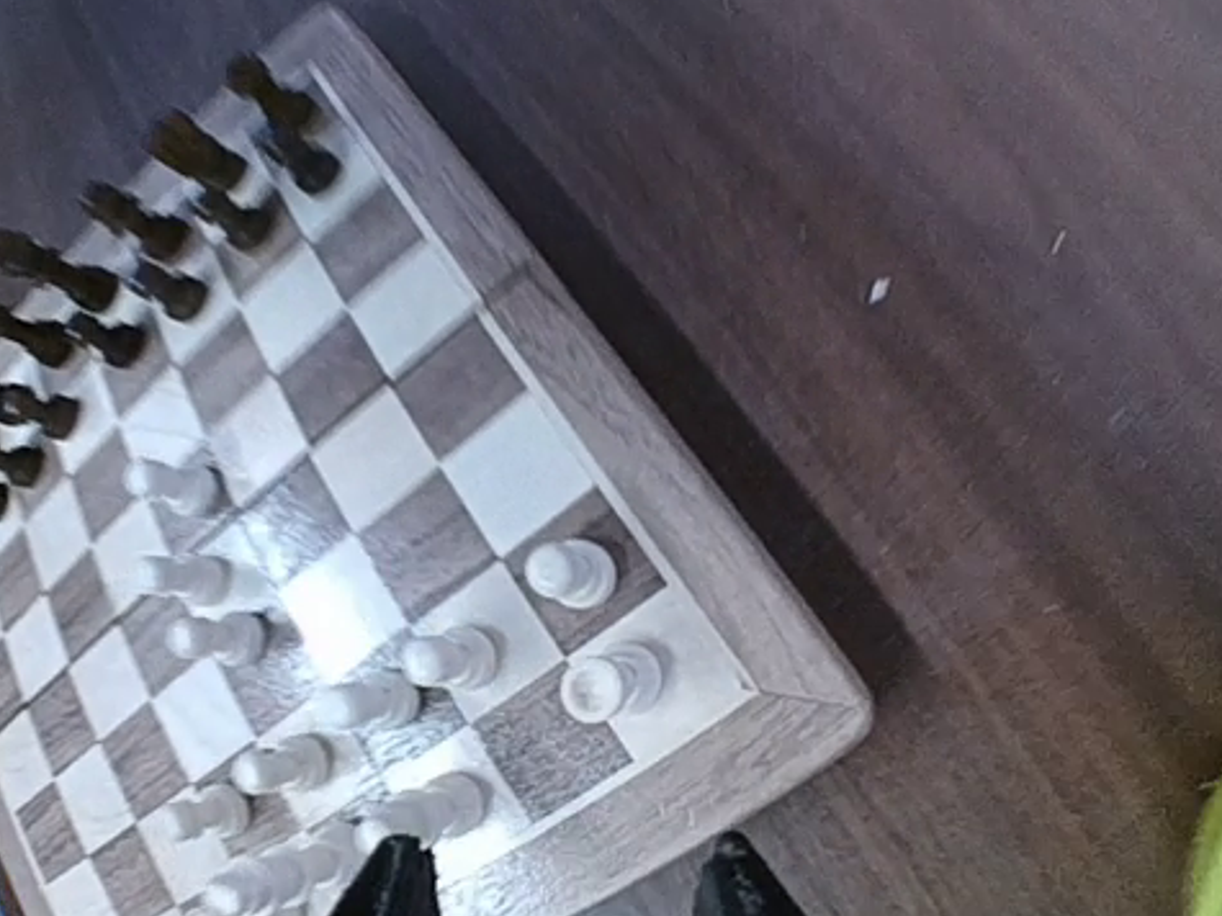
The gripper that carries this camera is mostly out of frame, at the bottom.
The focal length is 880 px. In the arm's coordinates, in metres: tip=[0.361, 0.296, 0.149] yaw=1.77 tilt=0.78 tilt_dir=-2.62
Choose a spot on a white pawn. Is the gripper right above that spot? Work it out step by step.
White pawn: at (572, 572)
Where the gripper would land: (701, 774)
Offset right in the picture ≈ -0.025 m
Offset up in the picture ≈ 0.048 m
Picture right, in the arm's axes = (cos(yaw), sin(yaw)) = (cos(1.77), sin(1.77)) = (-0.198, 0.980)
Picture up, in the arm's axes = (-sin(yaw), cos(yaw)) = (-0.980, -0.198)
Move = offset right · picture right + offset up · picture up = -0.025 · (-0.198, 0.980) + 0.048 · (-0.980, -0.198) = (-0.042, -0.034) m
New position = tip + move = (0.361, 0.296) + (-0.042, -0.034) = (0.319, 0.262) m
Distance to move = √((-0.042)² + (-0.034)²) = 0.054 m
Lined up (within 0.02 m)? 0.054 ≥ 0.02, so no
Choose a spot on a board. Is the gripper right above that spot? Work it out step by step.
Board: at (407, 405)
Where the gripper would land: (701, 774)
Offset right in the picture ≈ -0.073 m
Offset up in the picture ≈ 0.096 m
Picture right, in the arm's axes = (cos(yaw), sin(yaw)) = (cos(1.77), sin(1.77)) = (-0.198, 0.980)
Picture up, in the arm's axes = (-sin(yaw), cos(yaw)) = (-0.980, -0.198)
Move = offset right · picture right + offset up · picture up = -0.073 · (-0.198, 0.980) + 0.096 · (-0.980, -0.198) = (-0.080, -0.091) m
New position = tip + move = (0.361, 0.296) + (-0.080, -0.091) = (0.281, 0.205) m
Distance to move = √((-0.080)² + (-0.091)²) = 0.121 m
Lined up (within 0.02 m)? 0.121 ≥ 0.02, so no
